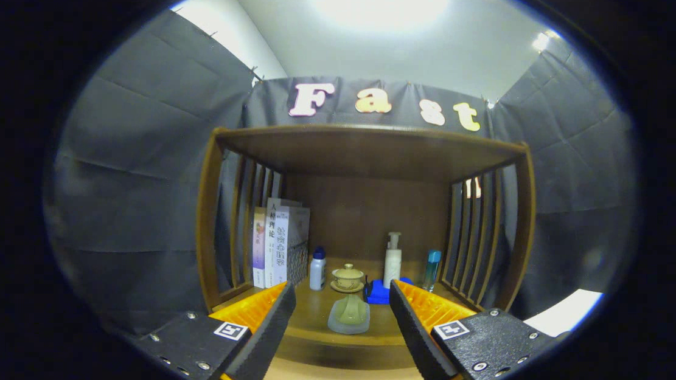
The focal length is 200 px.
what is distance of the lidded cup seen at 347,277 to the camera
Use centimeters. That's 44.2 cm.
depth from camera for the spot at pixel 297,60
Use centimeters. Estimated at 245.5 cm.
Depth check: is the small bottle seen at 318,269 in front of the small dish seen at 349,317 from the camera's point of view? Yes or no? No
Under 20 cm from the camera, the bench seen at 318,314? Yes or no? No
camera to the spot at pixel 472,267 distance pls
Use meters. Somewhere near 0.348 m.
